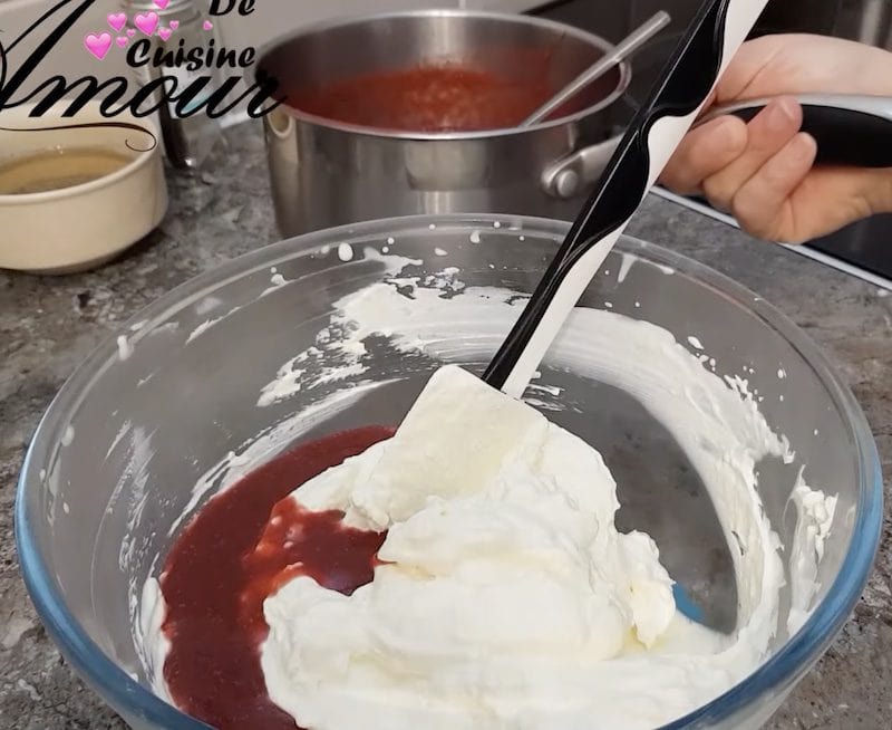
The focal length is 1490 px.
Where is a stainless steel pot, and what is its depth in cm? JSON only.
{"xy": [434, 161], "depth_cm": 69.7}
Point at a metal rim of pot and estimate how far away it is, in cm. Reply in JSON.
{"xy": [444, 15], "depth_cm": 82.2}
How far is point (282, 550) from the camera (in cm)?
60.5
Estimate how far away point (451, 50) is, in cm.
82.9
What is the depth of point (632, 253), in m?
0.67
